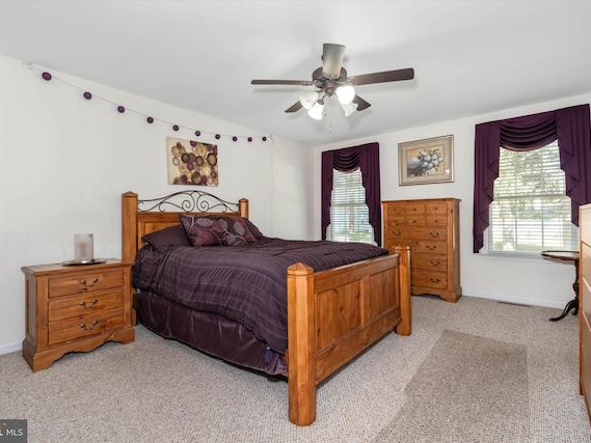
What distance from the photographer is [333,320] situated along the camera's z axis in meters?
1.95

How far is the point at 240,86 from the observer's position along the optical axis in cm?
322

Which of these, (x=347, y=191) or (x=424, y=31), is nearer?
(x=424, y=31)

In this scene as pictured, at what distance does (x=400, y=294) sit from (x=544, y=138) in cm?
264

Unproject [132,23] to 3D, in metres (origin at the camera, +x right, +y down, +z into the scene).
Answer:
(-1.13, -1.37, 2.16)

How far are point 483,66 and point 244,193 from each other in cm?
311

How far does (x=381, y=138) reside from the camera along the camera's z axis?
5036 millimetres

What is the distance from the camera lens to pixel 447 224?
4031 millimetres

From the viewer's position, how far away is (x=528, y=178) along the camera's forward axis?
3928 millimetres

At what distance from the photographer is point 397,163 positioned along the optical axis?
16.1 feet

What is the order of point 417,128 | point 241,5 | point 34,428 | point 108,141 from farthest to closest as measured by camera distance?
point 417,128 > point 108,141 > point 241,5 > point 34,428

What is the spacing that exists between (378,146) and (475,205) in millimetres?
1635

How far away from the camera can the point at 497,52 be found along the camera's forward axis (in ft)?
8.62

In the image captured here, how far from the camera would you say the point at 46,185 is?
2.73 metres

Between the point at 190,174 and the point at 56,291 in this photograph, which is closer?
the point at 56,291

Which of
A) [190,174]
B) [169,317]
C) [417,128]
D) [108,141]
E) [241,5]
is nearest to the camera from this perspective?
[241,5]

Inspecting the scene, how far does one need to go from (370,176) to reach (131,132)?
3.39m

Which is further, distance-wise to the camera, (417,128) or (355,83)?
(417,128)

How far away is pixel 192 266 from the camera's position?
2440 mm

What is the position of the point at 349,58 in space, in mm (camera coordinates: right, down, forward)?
(451, -1367, 2674)

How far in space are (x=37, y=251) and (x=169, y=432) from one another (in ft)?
6.86

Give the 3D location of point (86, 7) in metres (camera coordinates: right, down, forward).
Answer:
(-1.33, -1.36, 1.99)

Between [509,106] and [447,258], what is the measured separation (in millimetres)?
1978
